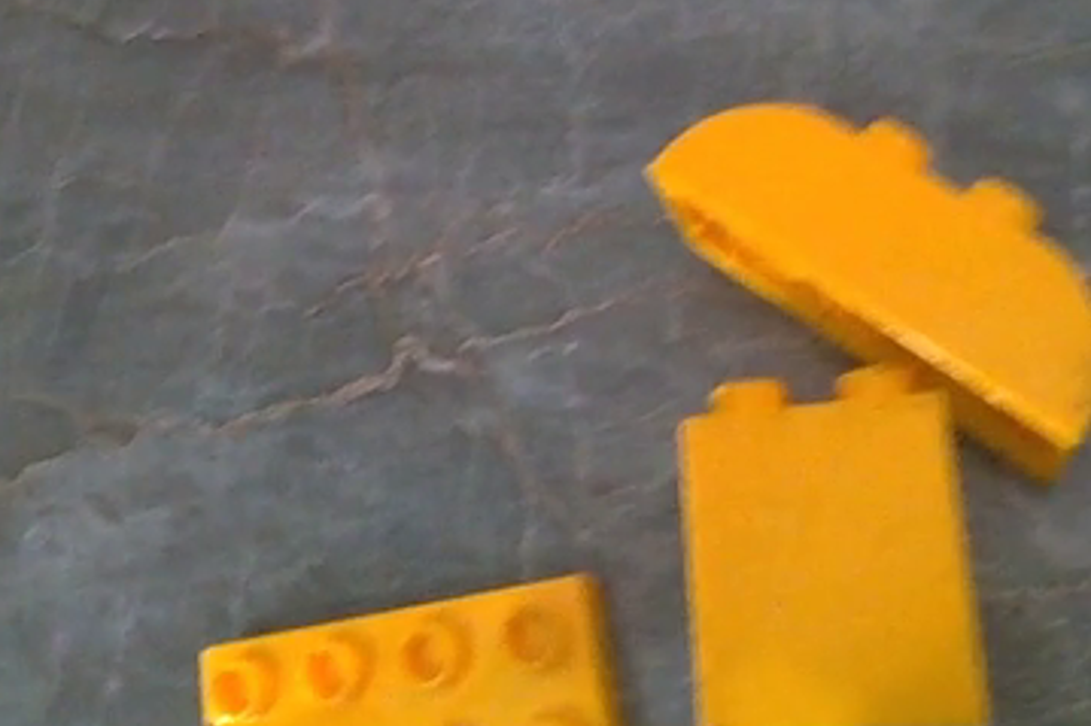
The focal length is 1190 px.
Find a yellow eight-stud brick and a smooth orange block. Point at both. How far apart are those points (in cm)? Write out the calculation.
Yellow eight-stud brick: at (414, 706), depth ≈ 17.2 cm
Smooth orange block: at (834, 569), depth ≈ 13.9 cm
Difference across the image ≈ 5.9 cm
Depth difference = 17.2 - 13.9 = 3.3 cm
Total distance = √(difference across the image² + depth difference²) = √(5.9² + 3.3²) = 6.8 cm
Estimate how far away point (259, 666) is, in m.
0.181
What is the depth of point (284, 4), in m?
0.232
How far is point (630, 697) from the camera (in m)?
0.173
